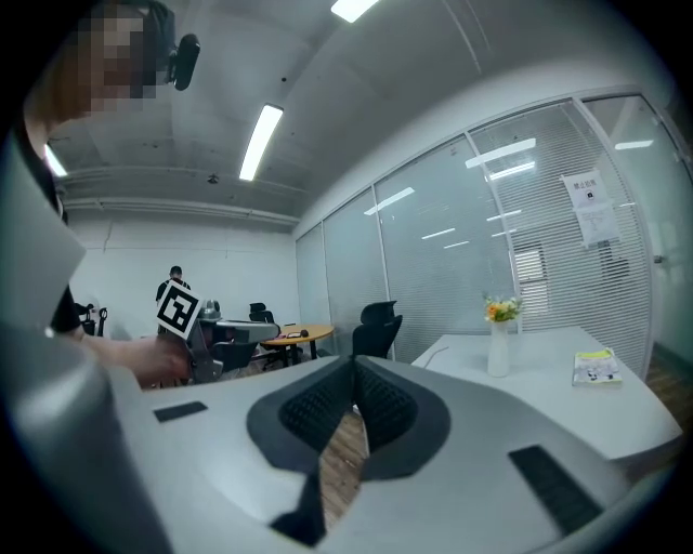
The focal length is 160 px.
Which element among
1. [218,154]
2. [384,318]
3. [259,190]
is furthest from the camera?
[259,190]

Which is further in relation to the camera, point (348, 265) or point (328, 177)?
point (328, 177)

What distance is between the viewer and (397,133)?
58.00 inches

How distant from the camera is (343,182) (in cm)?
216.3

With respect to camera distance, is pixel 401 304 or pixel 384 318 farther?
pixel 401 304

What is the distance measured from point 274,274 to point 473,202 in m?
3.291

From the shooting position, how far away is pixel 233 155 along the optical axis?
86.38 inches

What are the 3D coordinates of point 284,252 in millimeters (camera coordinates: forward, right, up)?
(3309, -1397, 486)

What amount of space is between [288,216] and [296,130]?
157.3cm

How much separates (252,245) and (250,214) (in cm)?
63.4

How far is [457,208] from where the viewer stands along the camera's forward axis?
110.8 cm

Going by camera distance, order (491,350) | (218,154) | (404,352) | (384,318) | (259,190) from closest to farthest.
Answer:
(491,350) → (384,318) → (404,352) → (218,154) → (259,190)

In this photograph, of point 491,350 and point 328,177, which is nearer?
point 491,350

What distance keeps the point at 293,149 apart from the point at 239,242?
2.020m

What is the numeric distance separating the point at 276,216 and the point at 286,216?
0.197 m

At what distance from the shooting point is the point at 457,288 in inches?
44.43

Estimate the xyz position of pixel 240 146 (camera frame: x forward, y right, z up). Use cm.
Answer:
(207.7, -189.4, 224.2)

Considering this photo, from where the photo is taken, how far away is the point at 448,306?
3.854ft

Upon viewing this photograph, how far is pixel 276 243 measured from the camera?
3.250 m

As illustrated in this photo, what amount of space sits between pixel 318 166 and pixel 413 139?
1.940m

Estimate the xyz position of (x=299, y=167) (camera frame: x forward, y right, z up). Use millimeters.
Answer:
(2838, -1012, 2168)

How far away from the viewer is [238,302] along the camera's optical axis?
8.717 ft

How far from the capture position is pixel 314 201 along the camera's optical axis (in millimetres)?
2767
